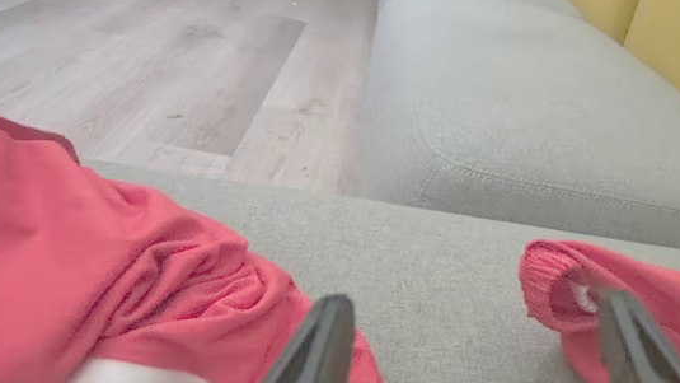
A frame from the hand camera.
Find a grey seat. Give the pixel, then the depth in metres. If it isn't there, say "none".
(524,103), 0.7 m

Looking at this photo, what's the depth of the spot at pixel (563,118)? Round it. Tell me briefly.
Around 0.7 m.

